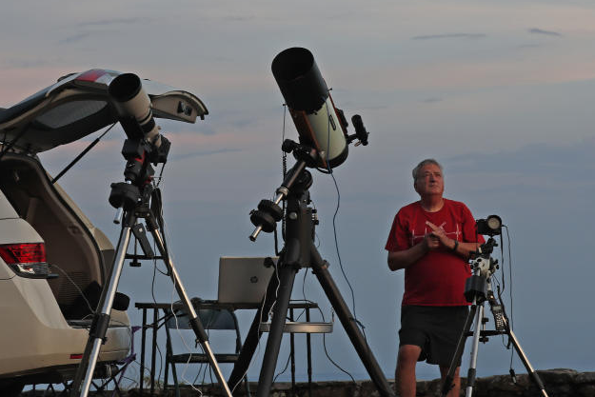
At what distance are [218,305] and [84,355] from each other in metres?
1.68

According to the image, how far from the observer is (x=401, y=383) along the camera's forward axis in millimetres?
9081

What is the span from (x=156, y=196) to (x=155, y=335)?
1.18m

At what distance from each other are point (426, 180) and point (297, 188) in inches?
71.1

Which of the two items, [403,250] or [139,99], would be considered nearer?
[139,99]

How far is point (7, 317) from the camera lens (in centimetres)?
773

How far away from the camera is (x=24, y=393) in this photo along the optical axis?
1139 cm

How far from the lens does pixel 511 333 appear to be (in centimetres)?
875

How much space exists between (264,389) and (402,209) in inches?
98.8

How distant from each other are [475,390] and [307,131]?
4.20 meters

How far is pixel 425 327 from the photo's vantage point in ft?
29.7

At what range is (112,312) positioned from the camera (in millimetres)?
9074

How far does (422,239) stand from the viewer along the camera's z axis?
8995 millimetres

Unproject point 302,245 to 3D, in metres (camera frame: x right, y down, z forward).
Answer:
(0.03, 0.31, 7.73)

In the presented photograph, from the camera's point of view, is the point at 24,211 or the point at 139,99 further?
the point at 24,211

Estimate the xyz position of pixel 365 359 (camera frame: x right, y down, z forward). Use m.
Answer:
(0.46, 1.10, 7.96)

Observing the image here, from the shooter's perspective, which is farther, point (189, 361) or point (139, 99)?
point (189, 361)

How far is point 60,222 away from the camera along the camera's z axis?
29.8ft

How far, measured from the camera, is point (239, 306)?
27.6 ft

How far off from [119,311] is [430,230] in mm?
2517

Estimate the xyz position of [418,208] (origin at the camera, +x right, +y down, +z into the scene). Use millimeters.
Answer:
(968, 83, 9341)
